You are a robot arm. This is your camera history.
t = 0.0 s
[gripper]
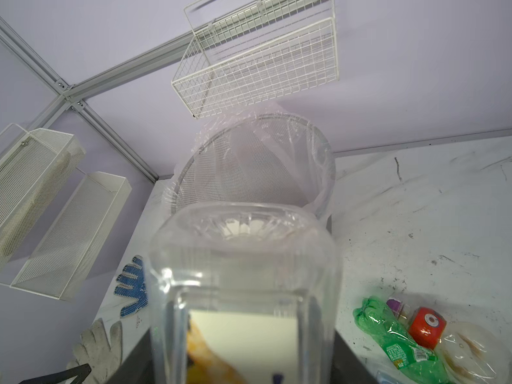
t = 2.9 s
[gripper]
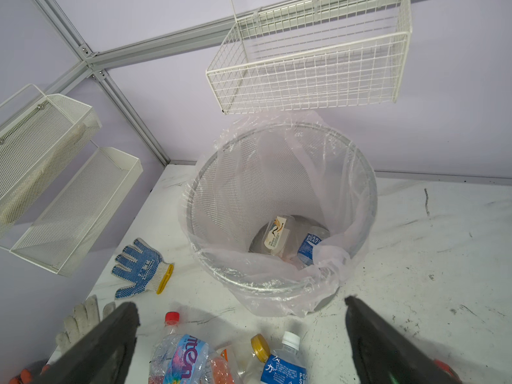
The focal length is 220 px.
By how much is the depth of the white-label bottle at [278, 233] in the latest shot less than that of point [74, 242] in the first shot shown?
11.1 cm
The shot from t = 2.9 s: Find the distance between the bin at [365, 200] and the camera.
about 27.8 cm
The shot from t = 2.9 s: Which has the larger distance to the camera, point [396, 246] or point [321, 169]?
point [396, 246]
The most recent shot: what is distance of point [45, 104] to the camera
about 49.3 cm
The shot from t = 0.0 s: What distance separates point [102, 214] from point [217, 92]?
about 53.7 cm
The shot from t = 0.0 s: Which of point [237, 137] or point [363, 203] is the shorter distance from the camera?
point [237, 137]
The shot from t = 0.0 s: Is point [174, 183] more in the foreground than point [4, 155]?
yes
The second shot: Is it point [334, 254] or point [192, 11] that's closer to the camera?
point [334, 254]
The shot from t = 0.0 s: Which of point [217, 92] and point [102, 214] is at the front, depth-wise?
point [217, 92]
